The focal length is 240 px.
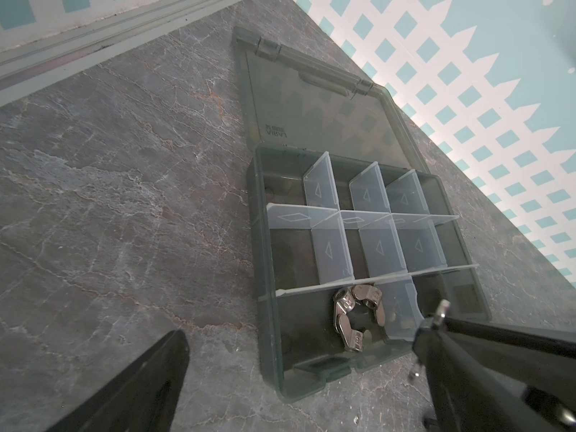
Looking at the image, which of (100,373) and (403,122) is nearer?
(100,373)

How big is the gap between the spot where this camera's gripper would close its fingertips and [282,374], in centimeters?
9.2

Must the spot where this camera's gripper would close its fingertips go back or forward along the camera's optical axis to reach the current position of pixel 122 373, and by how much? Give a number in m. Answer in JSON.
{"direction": "back", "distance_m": 0.018}

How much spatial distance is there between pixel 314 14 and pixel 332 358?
56.7cm

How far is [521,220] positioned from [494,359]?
25.88 inches

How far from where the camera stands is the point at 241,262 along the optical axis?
0.234m

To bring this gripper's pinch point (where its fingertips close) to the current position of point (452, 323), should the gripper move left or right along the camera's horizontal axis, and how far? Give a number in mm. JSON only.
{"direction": "right", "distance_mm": 99}

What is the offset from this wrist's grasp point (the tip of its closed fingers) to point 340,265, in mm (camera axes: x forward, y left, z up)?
(131, -44, 5)

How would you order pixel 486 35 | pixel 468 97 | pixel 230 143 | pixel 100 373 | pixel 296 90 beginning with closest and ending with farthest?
pixel 100 373 < pixel 230 143 < pixel 296 90 < pixel 486 35 < pixel 468 97

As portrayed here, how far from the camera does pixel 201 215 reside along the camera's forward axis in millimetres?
233

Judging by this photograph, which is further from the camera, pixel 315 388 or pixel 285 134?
pixel 285 134

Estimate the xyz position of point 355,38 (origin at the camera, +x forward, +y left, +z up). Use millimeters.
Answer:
(473, -138, 338)

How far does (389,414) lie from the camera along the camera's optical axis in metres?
0.244

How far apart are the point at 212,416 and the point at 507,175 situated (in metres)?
0.679

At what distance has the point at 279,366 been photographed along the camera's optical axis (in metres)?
0.171

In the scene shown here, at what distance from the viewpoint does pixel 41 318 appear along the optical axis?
0.167 m

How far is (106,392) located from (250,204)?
7.45 inches

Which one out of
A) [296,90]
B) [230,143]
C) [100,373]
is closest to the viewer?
[100,373]

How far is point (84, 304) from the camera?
178 millimetres

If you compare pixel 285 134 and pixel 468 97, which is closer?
pixel 285 134

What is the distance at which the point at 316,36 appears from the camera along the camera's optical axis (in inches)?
17.22

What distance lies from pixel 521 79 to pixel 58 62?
662mm

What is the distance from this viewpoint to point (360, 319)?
26.2 cm

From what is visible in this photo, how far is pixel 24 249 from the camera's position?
175 mm

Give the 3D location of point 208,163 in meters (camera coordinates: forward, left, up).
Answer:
(0.255, 0.081, 0.051)

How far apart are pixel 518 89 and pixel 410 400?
52.1 cm

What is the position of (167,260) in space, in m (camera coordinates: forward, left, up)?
(0.209, 0.099, -0.034)
